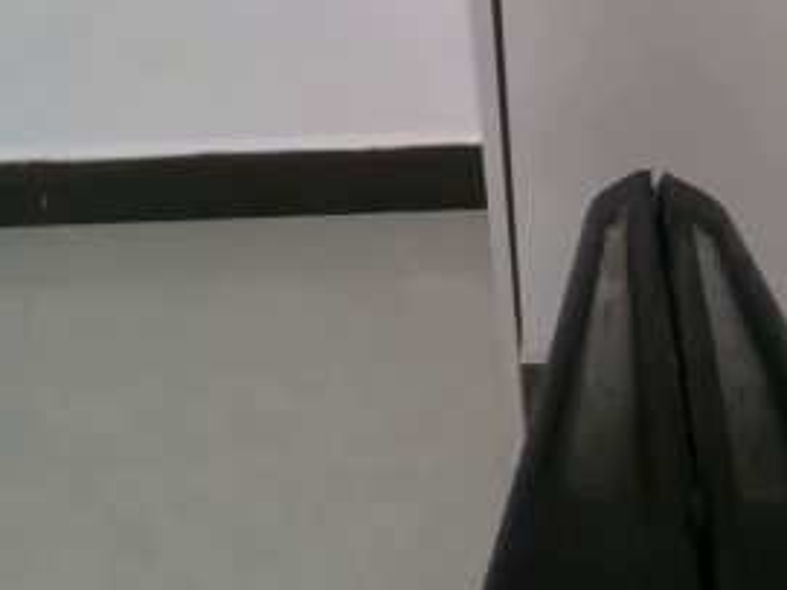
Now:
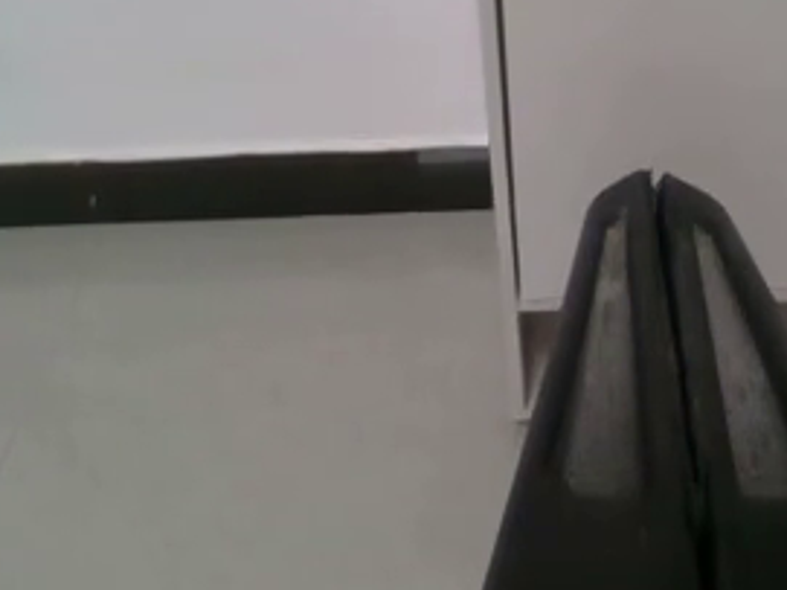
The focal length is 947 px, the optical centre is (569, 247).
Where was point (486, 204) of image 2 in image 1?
[480, 205]
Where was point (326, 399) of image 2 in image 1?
[306, 437]
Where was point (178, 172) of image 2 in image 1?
[139, 173]
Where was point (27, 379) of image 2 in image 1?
out of view
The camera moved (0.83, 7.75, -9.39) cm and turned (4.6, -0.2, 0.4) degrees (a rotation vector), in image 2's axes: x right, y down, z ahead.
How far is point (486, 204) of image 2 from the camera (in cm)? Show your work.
Match in image 1: (480, 205)
Lens distortion: small
Corrected for the turn = (480, 205) rotated by (-4.6, 0.2, -0.4) degrees = (483, 282)
Shift in y = 282 - 204 = 78 px
Pixels from centre = 282 - 247 = 35 px
Depth = (focal length × move down - pixels from centre × move ahead) / shift = (947 × 7.75 - 35 × (-9.39)) / 78 = (7339.25 - (-328.65)) / 78 = 7667.9 / 78 = 98.3 cm
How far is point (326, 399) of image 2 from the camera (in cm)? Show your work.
Match in image 1: (306, 437)
Lens distortion: small
Corrected for the turn = (306, 437) rotated by (-4.6, 0.2, -0.4) degrees = (306, 519)
Shift in y = 519 - 399 = 120 px
Pixels from centre = 519 - 247 = 272 px
Depth = (focal length × move down - pixels from centre × move ahead) / shift = (947 × 7.75 - 272 × (-9.39)) / 120 = (7339.25 - (-2554.08)) / 120 = 9893.33 / 120 = 82.4 cm
